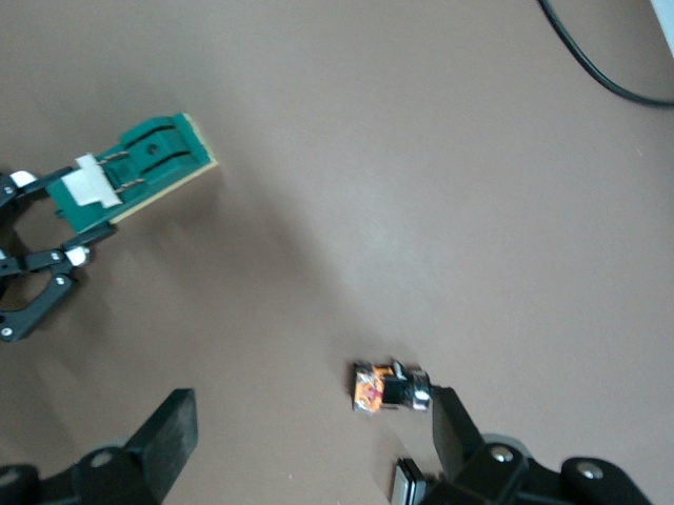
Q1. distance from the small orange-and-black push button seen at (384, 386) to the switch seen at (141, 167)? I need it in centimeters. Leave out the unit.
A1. 26.0

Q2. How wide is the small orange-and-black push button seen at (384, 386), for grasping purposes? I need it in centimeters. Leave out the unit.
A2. 3.6

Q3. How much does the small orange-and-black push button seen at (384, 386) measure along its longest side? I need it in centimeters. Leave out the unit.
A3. 6.7

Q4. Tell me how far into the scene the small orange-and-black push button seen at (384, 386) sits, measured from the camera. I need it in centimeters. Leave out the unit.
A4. 34.7

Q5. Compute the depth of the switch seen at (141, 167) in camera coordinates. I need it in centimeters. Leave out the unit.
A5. 29.7

